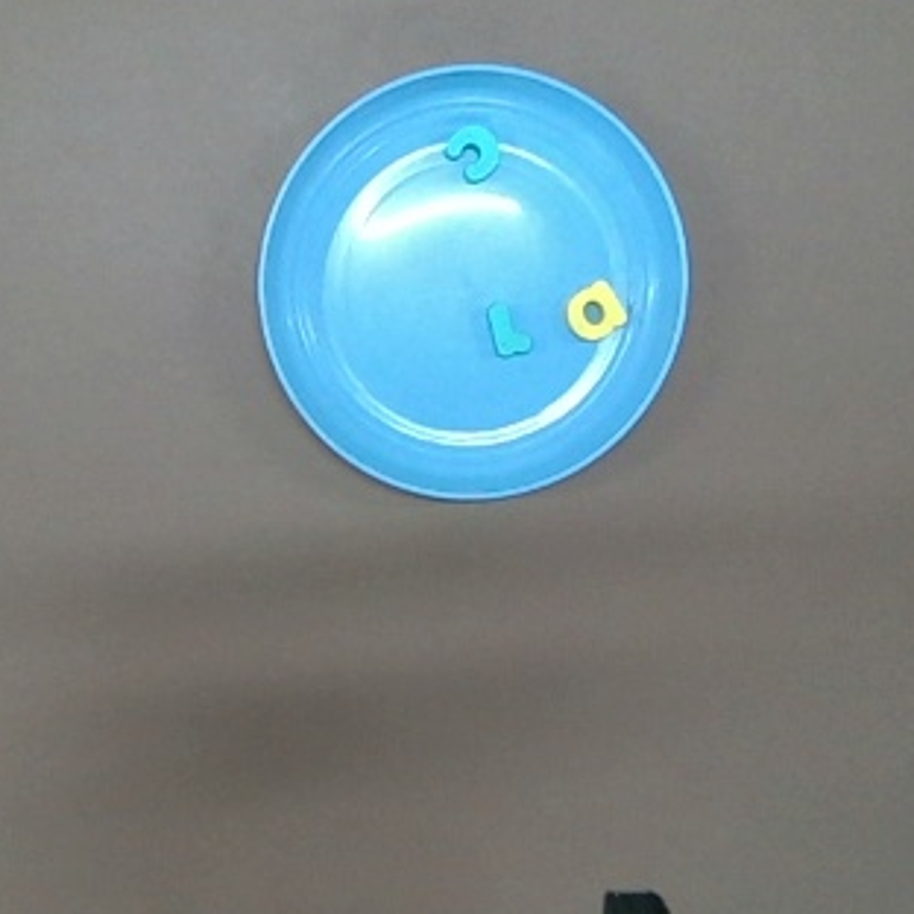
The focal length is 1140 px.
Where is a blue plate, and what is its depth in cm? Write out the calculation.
Location: (473, 247)
Edge pixels: (320, 435), (625, 130)
Size in the image = sqrt((625 - 320)^2 + (435 - 130)^2) = 431 px
Physical size ≈ 19.7 cm
Depth = focal length * physical size / size in the image = 1140 * 19.7 / 431 = 52.1 cm
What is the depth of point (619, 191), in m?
0.526
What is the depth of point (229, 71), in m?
0.529
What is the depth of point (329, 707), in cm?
57.9
